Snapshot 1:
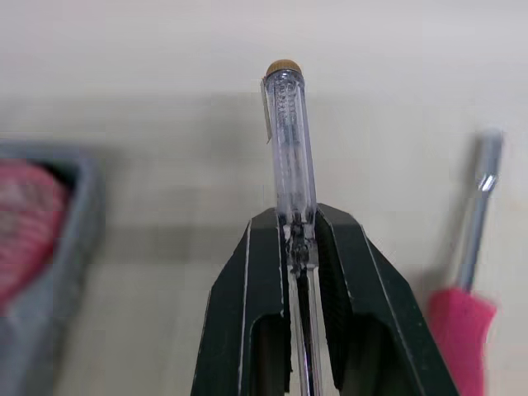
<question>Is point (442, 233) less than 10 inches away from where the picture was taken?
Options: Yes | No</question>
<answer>Yes</answer>
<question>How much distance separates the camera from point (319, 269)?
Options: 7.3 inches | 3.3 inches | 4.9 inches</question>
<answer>3.3 inches</answer>
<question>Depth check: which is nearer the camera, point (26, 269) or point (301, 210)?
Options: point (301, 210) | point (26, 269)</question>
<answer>point (301, 210)</answer>
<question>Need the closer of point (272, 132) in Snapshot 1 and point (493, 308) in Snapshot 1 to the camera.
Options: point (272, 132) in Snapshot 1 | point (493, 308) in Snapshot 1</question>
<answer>point (272, 132) in Snapshot 1</answer>
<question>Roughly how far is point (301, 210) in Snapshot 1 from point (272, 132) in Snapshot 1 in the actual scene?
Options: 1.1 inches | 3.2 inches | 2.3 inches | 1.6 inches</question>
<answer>1.1 inches</answer>
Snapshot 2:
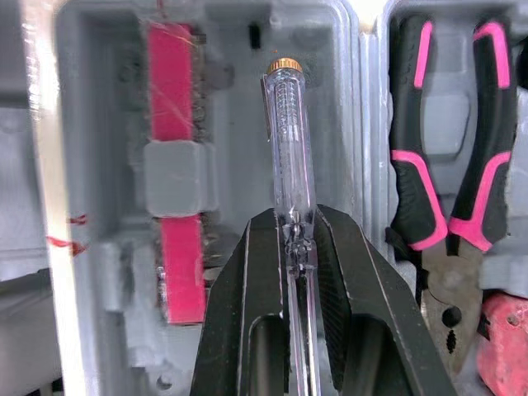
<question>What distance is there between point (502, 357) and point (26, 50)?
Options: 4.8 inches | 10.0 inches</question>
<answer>10.0 inches</answer>
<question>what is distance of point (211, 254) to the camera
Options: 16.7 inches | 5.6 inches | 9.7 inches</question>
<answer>5.6 inches</answer>
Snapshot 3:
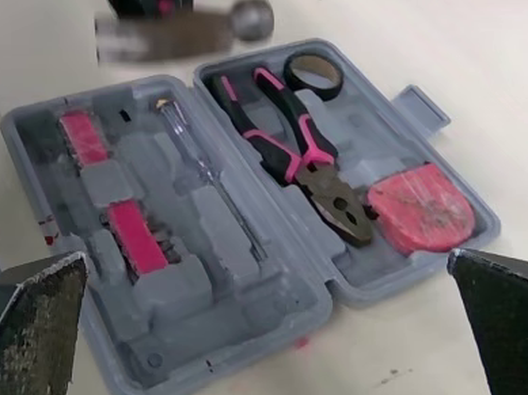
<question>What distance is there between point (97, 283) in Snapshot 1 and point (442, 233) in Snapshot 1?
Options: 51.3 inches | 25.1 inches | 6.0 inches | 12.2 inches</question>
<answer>6.0 inches</answer>
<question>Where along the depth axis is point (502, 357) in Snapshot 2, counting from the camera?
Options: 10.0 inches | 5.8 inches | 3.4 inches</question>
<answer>5.8 inches</answer>
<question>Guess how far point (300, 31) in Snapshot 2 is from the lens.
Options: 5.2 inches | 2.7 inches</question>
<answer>5.2 inches</answer>
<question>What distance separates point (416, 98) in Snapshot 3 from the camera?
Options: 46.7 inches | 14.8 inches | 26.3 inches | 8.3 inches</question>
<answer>14.8 inches</answer>
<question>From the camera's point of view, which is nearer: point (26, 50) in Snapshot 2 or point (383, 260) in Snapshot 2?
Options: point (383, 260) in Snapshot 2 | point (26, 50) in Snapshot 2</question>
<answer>point (383, 260) in Snapshot 2</answer>
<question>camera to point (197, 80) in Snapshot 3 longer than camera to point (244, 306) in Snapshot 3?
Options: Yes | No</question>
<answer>Yes</answer>
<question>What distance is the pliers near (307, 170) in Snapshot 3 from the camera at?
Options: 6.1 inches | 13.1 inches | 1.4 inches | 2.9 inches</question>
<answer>13.1 inches</answer>
